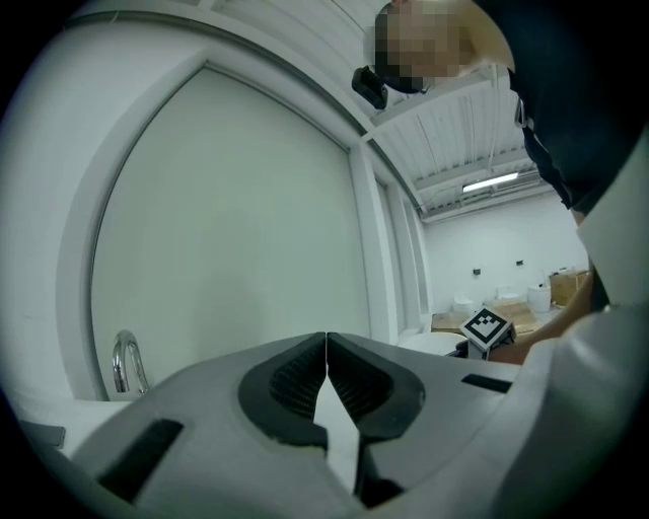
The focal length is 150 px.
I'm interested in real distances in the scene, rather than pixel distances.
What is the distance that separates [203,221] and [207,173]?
222mm

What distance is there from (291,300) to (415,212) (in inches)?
143.37

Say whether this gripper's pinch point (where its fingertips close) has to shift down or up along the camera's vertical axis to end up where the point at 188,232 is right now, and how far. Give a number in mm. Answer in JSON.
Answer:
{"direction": "up", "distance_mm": 150}

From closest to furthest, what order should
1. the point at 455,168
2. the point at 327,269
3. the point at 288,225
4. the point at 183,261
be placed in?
the point at 183,261 < the point at 288,225 < the point at 327,269 < the point at 455,168

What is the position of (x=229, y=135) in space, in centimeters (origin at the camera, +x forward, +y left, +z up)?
(58.2, 49.1, 64.2)

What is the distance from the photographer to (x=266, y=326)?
0.597m

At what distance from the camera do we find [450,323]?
1.464 metres

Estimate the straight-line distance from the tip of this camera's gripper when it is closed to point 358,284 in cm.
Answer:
114.5

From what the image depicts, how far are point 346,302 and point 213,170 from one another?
3.523ft

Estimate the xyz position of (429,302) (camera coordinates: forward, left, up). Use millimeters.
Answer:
(2795, -2192, -904)

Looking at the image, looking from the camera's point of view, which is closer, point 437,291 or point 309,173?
point 309,173

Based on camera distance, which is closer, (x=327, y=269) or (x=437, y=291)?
(x=327, y=269)

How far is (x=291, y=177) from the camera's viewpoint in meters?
0.866

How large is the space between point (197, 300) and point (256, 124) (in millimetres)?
1018

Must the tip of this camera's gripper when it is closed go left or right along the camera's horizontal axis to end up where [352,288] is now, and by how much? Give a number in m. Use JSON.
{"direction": "right", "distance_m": 0.198}

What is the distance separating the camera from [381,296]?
4.057 feet

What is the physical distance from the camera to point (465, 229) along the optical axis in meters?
3.400

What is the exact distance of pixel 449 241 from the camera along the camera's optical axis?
12.053 ft

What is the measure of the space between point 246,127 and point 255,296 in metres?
0.936

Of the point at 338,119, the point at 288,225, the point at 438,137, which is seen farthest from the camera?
the point at 438,137

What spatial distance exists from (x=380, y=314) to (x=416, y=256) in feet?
7.064

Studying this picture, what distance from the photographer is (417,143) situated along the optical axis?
1.755m

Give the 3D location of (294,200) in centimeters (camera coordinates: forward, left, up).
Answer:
(85.5, 17.9, 35.0)

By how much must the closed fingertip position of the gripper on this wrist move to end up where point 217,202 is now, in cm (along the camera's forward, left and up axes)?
(41.7, 44.6, 28.8)

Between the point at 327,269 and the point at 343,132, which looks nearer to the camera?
the point at 327,269

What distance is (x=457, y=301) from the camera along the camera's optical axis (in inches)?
126.30

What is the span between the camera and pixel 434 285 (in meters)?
3.820
